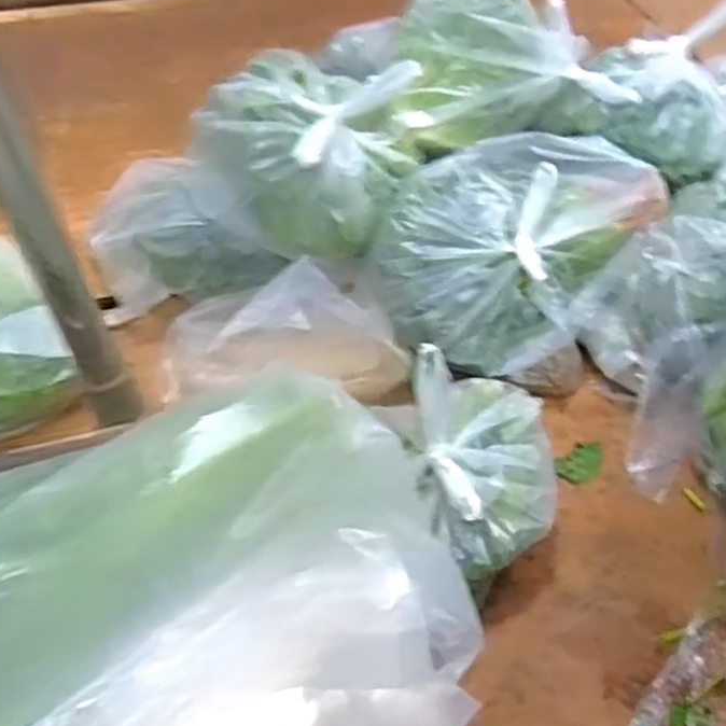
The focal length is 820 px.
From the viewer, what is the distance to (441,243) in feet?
2.749

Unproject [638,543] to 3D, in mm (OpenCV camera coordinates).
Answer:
(248, 162, 711)

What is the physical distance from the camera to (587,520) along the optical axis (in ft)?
2.393

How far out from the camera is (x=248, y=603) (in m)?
0.390

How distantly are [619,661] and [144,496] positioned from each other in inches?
15.59

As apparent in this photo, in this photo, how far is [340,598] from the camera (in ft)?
1.303

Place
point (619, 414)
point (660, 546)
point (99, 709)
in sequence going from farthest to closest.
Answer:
point (619, 414) > point (660, 546) > point (99, 709)

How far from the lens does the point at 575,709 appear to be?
61.7 centimetres

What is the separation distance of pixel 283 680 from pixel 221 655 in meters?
0.033

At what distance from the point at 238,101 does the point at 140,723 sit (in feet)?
2.105

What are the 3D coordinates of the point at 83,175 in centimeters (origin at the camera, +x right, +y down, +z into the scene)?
(-38.2, -26.3, 118.6)

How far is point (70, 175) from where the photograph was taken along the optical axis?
118.3cm

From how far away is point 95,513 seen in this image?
509 mm

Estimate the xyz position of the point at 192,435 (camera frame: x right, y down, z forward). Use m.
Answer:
(-0.107, 0.046, 0.545)

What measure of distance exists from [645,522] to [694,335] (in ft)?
0.598

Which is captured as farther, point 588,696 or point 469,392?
point 469,392

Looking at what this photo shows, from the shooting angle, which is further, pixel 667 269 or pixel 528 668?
pixel 667 269

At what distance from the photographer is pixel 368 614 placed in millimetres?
402

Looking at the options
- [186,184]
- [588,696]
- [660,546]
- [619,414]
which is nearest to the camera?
[588,696]

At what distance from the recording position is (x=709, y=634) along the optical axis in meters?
0.628

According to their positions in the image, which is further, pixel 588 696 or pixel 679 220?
pixel 679 220

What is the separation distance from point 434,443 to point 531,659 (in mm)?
190

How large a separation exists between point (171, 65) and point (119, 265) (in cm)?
55.9
